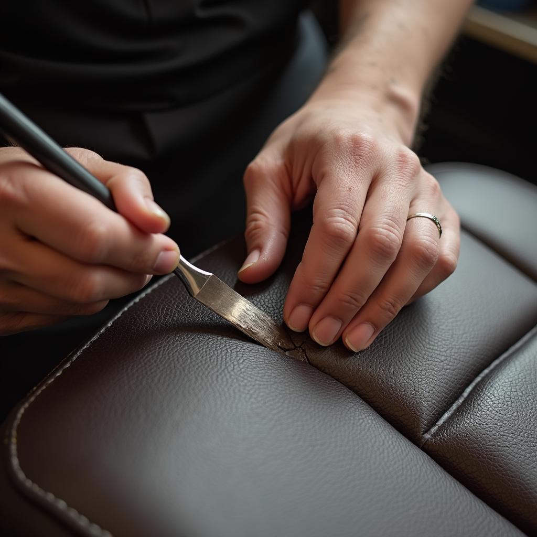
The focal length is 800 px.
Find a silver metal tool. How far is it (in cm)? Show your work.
Position in the image: (233, 308)
Endpoints: (178, 266), (298, 356)
Size in pixels = √((298 - 178)² + (356 - 266)²) = 150 px
Physical size ≈ 8.0 cm
Distance from the camera = focal length × physical size / size in pixels = 800 × 8.0 / 150 = 42.7 cm
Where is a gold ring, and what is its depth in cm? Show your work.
Position in the image: (430, 218)
Endpoints: (414, 213), (441, 227)
Size in pixels = √((441 - 414)² + (227 - 213)²) = 30 px
Physical size ≈ 1.8 cm
Distance from the camera = focal length × physical size / size in pixels = 800 × 1.8 / 30 = 48.0 cm
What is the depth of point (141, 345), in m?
0.409
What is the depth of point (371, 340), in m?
0.438
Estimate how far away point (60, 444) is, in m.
0.369
